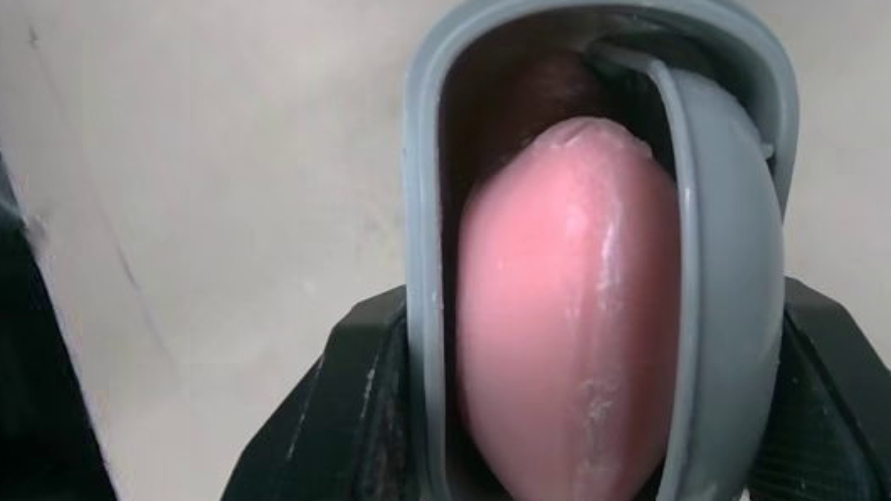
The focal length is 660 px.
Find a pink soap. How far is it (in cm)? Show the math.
Location: (570, 232)
Edge pixels: (458, 327), (676, 327)
Size in pixels = 676 - 458 = 218 px
True size: about 2.2 cm
Depth = focal length * true size / size in pixels = 660 * 2.2 / 218 = 6.7 cm
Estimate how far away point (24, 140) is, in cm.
22.4
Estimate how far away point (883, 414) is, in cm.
6.0
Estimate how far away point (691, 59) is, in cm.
7.2
